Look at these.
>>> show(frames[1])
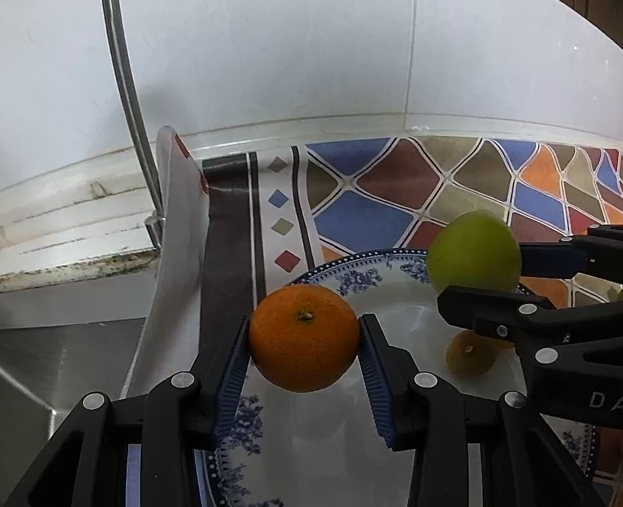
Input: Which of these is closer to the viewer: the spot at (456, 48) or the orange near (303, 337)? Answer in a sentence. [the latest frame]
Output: In the comparison between the spot at (456, 48) and the orange near (303, 337), the closer to the camera is the orange near (303, 337).
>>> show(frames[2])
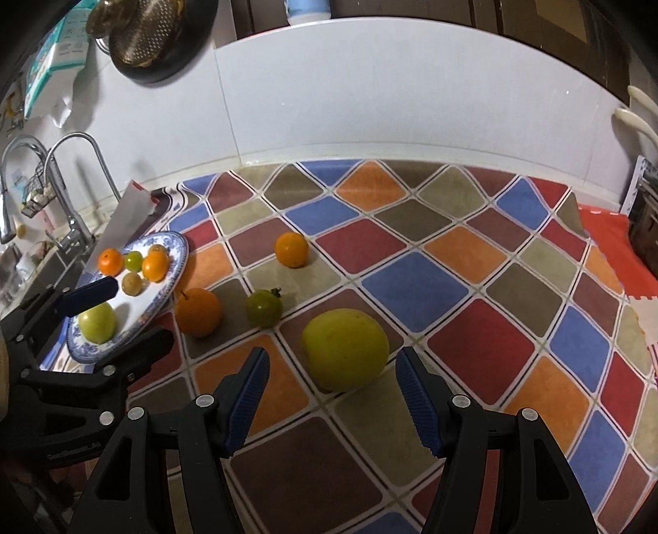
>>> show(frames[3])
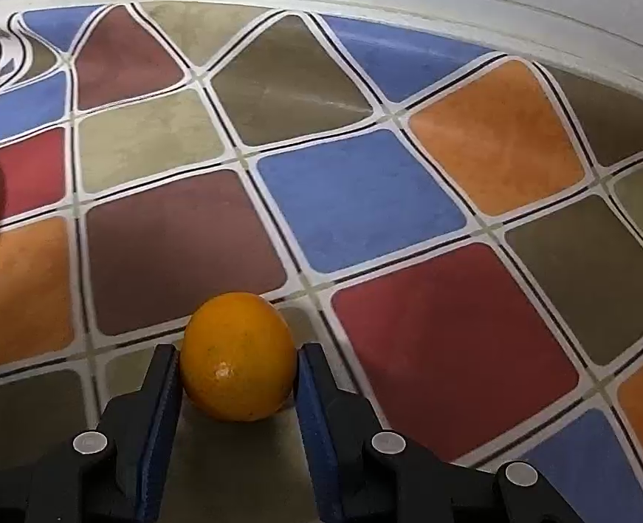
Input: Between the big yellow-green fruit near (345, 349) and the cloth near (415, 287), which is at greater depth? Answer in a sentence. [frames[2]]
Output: Ranking the big yellow-green fruit near (345, 349) and the cloth near (415, 287) by depth, the farther comes out as the cloth.
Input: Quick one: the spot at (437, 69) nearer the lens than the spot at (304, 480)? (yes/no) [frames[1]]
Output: No.
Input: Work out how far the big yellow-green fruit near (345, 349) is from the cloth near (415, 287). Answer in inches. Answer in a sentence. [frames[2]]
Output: Measured point to point, the big yellow-green fruit near (345, 349) and the cloth near (415, 287) are 4.1 inches apart.
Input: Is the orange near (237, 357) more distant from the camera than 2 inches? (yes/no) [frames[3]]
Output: Yes.
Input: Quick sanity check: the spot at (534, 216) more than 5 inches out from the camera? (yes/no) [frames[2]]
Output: Yes.
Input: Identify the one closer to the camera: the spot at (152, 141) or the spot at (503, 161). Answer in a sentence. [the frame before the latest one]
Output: From the camera's viewpoint, the closer of the spot at (152, 141) and the spot at (503, 161) is the spot at (503, 161).
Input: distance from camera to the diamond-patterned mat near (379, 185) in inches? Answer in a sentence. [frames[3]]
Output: The depth at the diamond-patterned mat near (379, 185) is 7.4 inches.
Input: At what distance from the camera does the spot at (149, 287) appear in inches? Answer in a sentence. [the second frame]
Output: The spot at (149, 287) appears at a camera distance of 9.4 inches.
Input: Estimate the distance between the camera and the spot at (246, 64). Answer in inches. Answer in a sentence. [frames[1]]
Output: In camera coordinates, the spot at (246, 64) has a depth of 8.4 inches.
